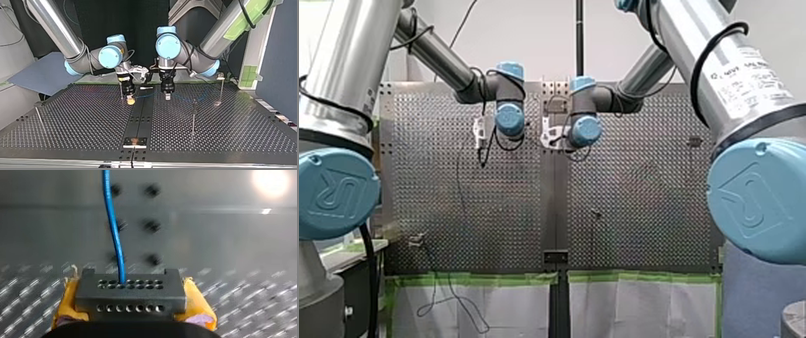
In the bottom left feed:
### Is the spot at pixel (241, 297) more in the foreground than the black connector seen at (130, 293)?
No.

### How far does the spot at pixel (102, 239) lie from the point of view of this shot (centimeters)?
26.1

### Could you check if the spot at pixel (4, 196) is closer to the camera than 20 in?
Yes.

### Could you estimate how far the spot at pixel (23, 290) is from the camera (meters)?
0.276

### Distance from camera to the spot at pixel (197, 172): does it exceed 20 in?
No.

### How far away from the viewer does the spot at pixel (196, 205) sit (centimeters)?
25.1

